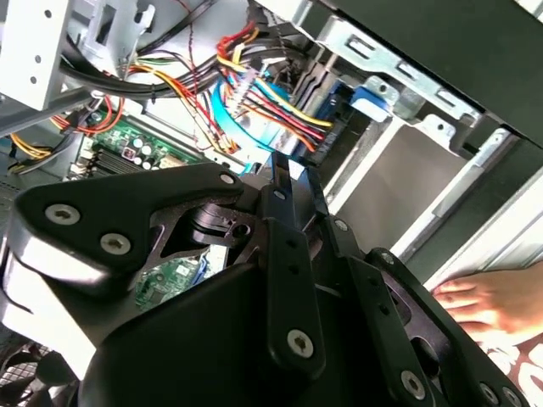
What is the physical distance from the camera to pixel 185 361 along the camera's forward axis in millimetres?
60

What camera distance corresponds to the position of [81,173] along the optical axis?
311 mm

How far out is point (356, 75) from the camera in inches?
6.43

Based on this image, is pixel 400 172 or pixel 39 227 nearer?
pixel 39 227

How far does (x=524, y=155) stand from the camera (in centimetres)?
15.4

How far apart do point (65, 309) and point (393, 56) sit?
143mm

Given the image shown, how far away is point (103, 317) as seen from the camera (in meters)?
0.065

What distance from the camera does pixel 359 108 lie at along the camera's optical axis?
0.157m

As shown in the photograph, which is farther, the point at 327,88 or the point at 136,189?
the point at 327,88

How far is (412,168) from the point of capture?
24.0cm

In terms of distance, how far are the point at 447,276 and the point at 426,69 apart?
13.47 inches

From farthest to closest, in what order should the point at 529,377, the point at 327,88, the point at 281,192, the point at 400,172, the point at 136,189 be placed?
the point at 529,377
the point at 400,172
the point at 327,88
the point at 281,192
the point at 136,189

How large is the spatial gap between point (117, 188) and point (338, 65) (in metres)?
0.142

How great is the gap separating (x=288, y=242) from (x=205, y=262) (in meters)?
0.298

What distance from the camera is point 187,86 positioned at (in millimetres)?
250

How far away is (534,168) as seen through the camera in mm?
156

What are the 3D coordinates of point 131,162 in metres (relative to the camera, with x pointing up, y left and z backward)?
(0.038, 0.132, -0.319)

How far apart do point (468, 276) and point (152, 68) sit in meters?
0.405

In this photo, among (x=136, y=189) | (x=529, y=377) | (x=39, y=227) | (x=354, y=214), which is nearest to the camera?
(x=39, y=227)

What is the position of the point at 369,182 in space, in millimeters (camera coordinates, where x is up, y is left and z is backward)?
(17, -90, -304)

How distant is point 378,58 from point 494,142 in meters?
0.071

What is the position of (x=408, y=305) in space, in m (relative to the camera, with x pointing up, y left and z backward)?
(-0.034, -0.044, -0.107)

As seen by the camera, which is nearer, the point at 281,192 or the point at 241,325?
the point at 241,325
